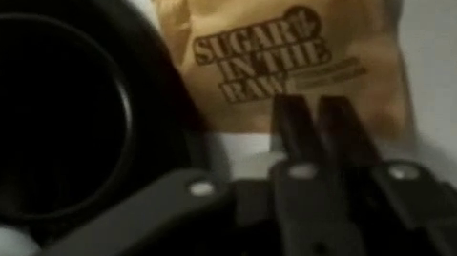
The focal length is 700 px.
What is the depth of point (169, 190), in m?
0.119
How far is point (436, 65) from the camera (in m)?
0.168
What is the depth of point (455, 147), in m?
0.174
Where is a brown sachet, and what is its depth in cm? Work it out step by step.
Pixel: (275, 30)
Edge pixels: (177, 69), (398, 46)
Size in the image = sqrt((398 - 177)^2 + (69 - 46)^2) = 222 px
Real size ≈ 5.8 cm
Distance = focal length * real size / size in the image = 700 * 5.8 / 222 = 18.3 cm
